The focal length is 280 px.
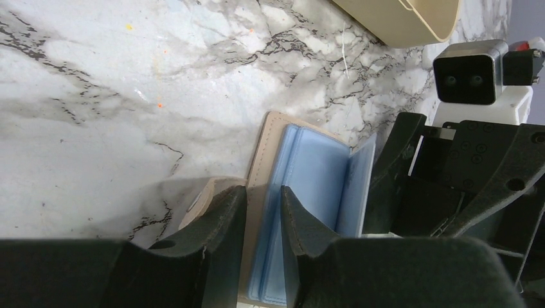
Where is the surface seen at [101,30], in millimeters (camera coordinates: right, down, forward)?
(-65, -47, 102)

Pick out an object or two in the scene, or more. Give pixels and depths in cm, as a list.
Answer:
- holder (258, 154): 15.8 cm
- marble table (96, 83): 10.3 cm
- tan tray (399, 19): 18.5 cm

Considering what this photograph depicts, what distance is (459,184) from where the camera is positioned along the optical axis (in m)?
0.199

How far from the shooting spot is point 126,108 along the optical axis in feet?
0.365

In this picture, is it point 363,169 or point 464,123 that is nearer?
point 363,169

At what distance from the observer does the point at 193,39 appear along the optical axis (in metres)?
0.126

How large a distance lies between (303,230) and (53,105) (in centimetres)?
9.5

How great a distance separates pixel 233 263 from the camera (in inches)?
4.28

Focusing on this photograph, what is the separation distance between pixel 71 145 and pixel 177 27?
0.065 m

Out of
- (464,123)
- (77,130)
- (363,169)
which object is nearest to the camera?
(77,130)

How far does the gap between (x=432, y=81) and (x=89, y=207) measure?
0.350 meters

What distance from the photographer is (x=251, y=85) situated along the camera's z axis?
0.496 feet

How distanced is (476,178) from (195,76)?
0.195 meters

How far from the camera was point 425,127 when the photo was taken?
0.231 m

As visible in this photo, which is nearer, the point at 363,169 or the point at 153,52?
the point at 153,52

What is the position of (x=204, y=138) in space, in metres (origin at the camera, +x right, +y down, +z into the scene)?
(-0.034, -0.009, 0.136)

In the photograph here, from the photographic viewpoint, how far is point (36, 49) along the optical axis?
9.1 centimetres

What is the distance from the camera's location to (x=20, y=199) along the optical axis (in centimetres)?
9.3
